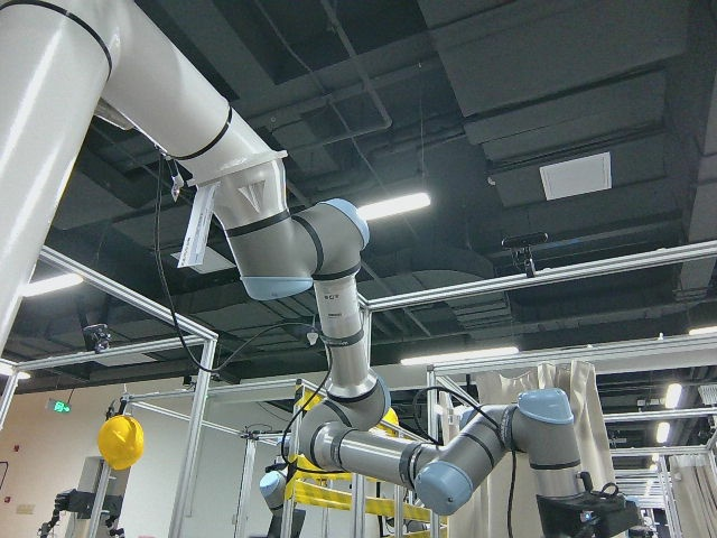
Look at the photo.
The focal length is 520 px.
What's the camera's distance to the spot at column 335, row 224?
947mm
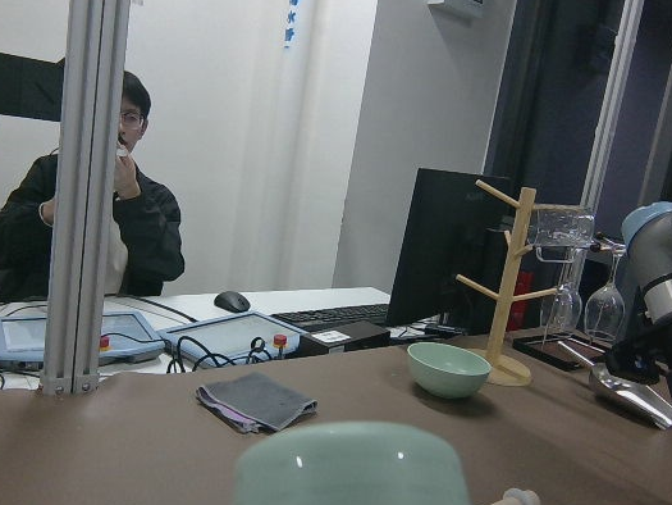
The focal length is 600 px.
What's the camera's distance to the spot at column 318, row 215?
2796mm
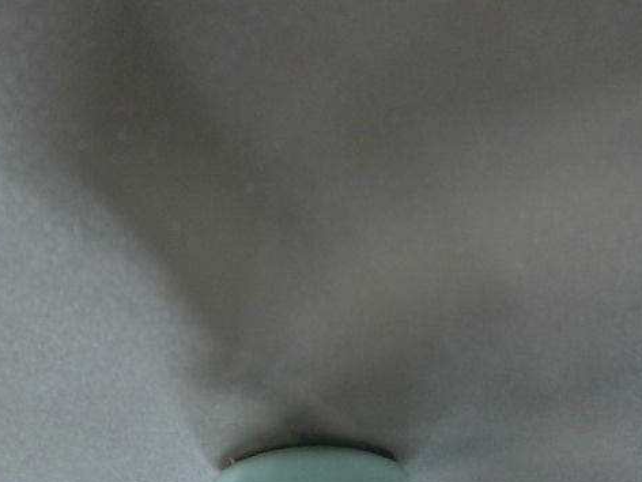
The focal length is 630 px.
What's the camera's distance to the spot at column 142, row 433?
154mm
